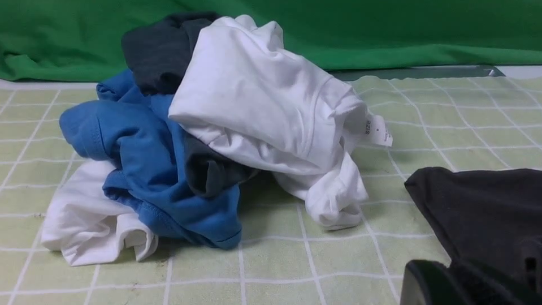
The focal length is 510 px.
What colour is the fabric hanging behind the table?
Bright green
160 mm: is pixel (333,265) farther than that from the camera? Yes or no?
Yes.
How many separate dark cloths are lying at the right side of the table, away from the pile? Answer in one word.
One
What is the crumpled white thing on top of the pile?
It is a piece of white fabric that looks like clothing.
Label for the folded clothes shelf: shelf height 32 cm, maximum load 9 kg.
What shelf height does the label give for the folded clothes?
The label gives a shelf height of 32 cm.
